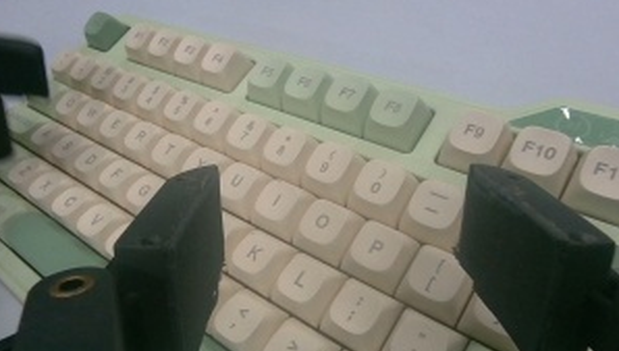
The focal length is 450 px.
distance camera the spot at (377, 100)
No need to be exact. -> 16 centimeters
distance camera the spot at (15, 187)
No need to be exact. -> 20 centimeters
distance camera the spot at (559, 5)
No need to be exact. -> 22 centimeters
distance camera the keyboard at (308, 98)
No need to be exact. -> 17 centimeters
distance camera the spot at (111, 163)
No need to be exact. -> 19 centimeters
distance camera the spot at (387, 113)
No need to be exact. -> 15 centimeters
